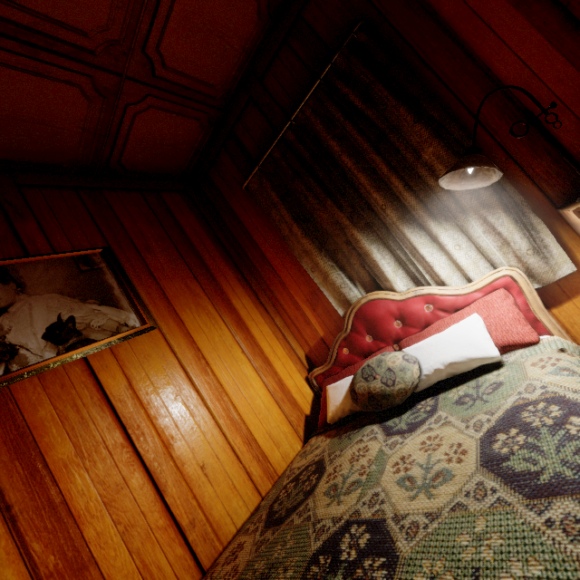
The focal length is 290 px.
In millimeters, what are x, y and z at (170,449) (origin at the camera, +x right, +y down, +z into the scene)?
(-617, 828, 1502)

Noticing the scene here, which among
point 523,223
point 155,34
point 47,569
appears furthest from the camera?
point 155,34

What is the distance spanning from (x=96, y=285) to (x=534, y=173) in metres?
2.44

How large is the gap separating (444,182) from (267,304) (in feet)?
5.45

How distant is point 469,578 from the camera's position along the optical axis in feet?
1.94

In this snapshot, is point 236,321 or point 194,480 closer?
point 194,480

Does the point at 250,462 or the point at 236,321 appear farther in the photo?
the point at 236,321

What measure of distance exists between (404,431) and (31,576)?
1487 mm

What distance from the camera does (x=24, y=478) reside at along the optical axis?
1.14 m

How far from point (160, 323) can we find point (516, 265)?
2.03m

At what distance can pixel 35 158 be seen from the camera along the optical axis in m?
1.79

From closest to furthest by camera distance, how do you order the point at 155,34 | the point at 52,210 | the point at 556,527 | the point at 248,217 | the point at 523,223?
the point at 556,527 → the point at 523,223 → the point at 155,34 → the point at 52,210 → the point at 248,217

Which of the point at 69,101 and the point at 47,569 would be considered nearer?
the point at 47,569

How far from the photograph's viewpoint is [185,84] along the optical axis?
77.1 inches

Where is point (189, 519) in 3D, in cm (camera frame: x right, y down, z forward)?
(-48, 110, 139)

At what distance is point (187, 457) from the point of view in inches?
60.2

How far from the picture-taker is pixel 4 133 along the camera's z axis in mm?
1586

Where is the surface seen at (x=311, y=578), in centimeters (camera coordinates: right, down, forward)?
(6, 82, 83)

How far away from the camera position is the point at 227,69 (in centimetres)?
204

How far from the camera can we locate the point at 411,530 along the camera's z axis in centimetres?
78

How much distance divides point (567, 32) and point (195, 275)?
240cm

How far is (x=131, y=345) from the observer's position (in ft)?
5.44

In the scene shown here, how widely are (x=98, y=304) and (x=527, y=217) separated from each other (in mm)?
2313
